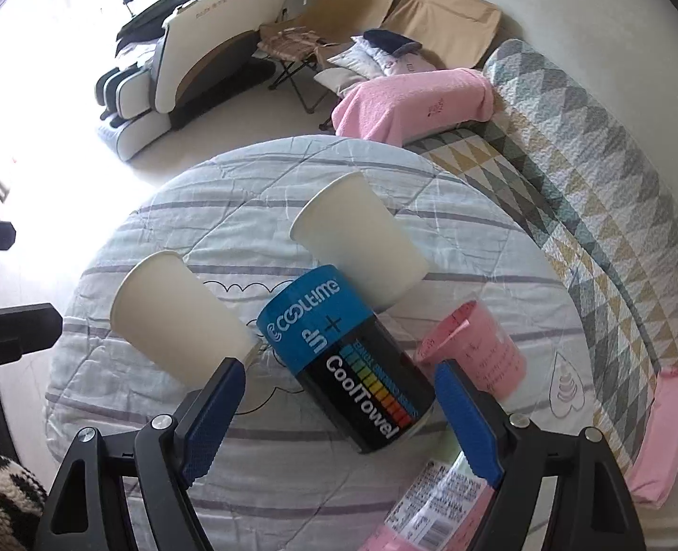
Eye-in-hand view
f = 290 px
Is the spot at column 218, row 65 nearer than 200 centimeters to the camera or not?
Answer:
yes
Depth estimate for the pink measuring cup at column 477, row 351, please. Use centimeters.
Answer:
16.2 centimeters
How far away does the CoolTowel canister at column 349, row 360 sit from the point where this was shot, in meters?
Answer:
0.151 meters
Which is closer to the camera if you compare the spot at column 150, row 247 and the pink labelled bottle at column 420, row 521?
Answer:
the pink labelled bottle at column 420, row 521
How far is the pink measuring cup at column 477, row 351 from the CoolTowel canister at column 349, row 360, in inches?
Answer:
3.2 inches
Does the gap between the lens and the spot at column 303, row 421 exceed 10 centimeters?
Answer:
yes
